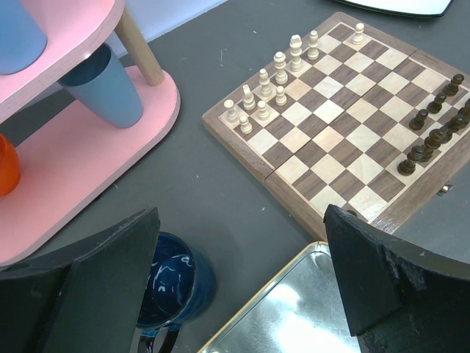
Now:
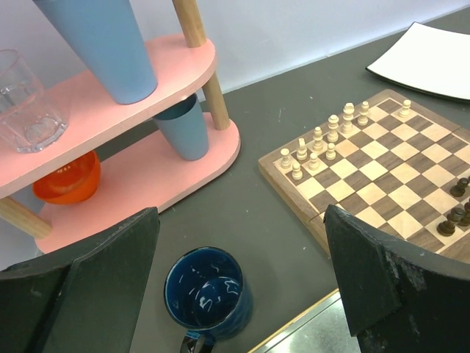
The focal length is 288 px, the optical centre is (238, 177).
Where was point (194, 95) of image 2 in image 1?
[107, 48]
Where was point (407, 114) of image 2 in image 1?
[361, 40]
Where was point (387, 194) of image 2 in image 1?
[345, 137]
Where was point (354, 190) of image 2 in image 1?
[309, 138]
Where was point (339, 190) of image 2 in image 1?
[294, 140]
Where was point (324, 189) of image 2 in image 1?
[278, 140]
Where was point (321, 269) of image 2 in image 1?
[283, 229]
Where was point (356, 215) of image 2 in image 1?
[314, 166]
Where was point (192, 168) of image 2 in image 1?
[128, 137]
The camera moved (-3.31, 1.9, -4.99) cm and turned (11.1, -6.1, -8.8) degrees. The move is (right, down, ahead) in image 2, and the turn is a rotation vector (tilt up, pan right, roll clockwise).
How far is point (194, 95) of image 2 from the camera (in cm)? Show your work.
Match in image 1: (107, 48)
Lens distortion: small
Without the rotation = (107, 48) rotated by (-11.1, 6.1, 8.8) degrees = (164, 100)
Disparity in x = 164 - 194 = -30 px
Pixels from centre = 164 - 238 = -74 px
Depth = (focal length * move right - pixels from centre * move ahead) / disparity = (288 * (-3.31) - (-74) * (-4.99)) / (-30) = (-953.28 - 369.26) / (-30) = -1322.54 / (-30) = 44.1 cm
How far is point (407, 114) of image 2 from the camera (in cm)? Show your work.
Match in image 1: (361, 40)
Lens distortion: small
Without the rotation = (361, 40) rotated by (-11.1, 6.1, 8.8) degrees = (405, 120)
Disparity in y = 120 - 114 = 6 px, too small to triangulate
Estimated depth: about 47.3 cm
